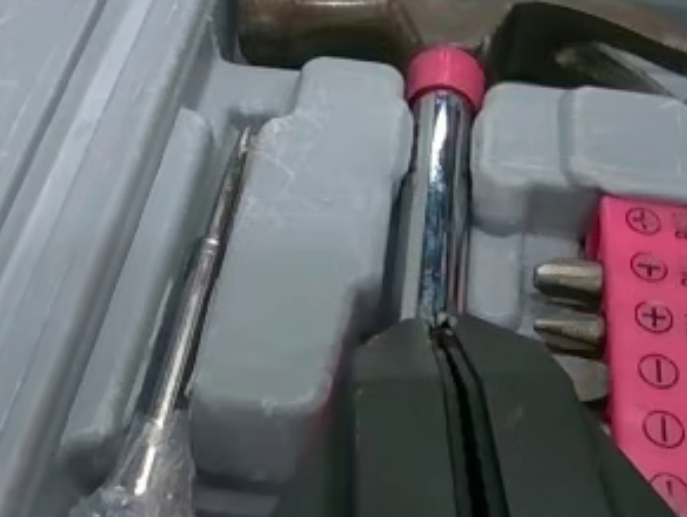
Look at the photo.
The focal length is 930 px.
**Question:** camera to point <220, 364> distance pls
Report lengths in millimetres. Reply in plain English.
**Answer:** The distance from the camera to point <220, 364> is 104 millimetres.

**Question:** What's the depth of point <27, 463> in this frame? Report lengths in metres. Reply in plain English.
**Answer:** Along the camera's viewing axis, point <27, 463> is 0.092 metres out.

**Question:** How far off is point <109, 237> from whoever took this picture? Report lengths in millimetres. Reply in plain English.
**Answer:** The distance between the lens and point <109, 237> is 109 millimetres.

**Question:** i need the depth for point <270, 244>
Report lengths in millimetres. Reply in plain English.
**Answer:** Along the camera's viewing axis, point <270, 244> is 113 millimetres out.

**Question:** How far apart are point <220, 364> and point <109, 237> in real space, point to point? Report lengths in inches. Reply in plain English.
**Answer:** The direct distance between point <220, 364> and point <109, 237> works out to 0.8 inches.

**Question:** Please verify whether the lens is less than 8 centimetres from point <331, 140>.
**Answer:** no

